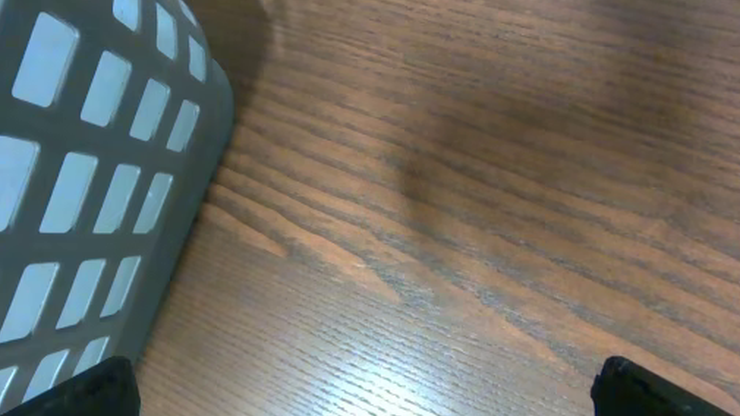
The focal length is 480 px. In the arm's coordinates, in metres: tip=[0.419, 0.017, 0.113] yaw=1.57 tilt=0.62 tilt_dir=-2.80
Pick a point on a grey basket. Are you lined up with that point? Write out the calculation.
Grey basket: at (62, 104)
Where the gripper would land if lowered vertically: (418, 327)
Error right in the picture ≈ -0.081 m
Error up in the picture ≈ 0.066 m
Picture right, in the arm's axes = (cos(yaw), sin(yaw)) = (cos(1.57), sin(1.57)) = (0.001, 1.000)
Picture up, in the arm's axes = (-sin(yaw), cos(yaw)) = (-1.000, 0.001)
Move = error right · picture right + error up · picture up = -0.081 · (0.001, 1.000) + 0.066 · (-1.000, 0.001) = (-0.066, -0.081) m
New position = tip + move = (0.419, 0.017) + (-0.066, -0.081) = (0.353, -0.064) m
Length of the move = √((-0.066)² + (-0.081)²) = 0.104 m
Lined up (within 0.02 m)? 0.104 ≥ 0.02, so no
